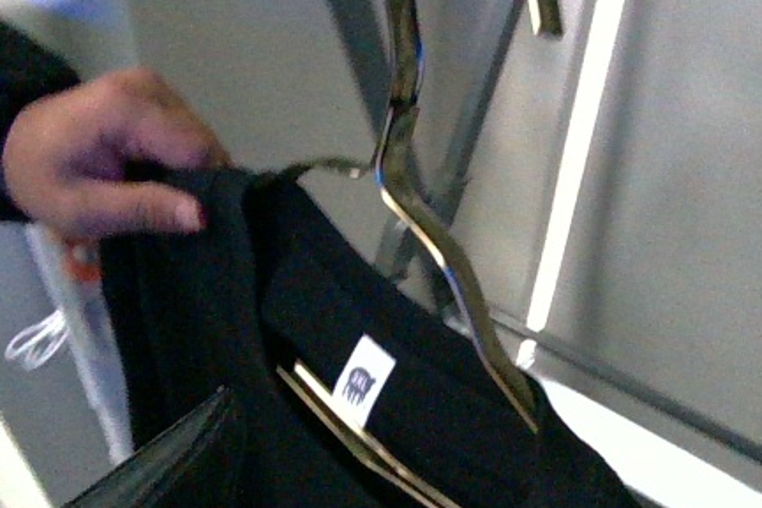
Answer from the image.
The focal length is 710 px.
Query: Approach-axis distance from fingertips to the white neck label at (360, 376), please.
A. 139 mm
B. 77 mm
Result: A.
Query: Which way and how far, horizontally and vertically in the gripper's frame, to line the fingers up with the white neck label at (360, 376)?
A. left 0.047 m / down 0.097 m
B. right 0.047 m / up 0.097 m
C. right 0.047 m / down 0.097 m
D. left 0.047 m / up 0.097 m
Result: A.
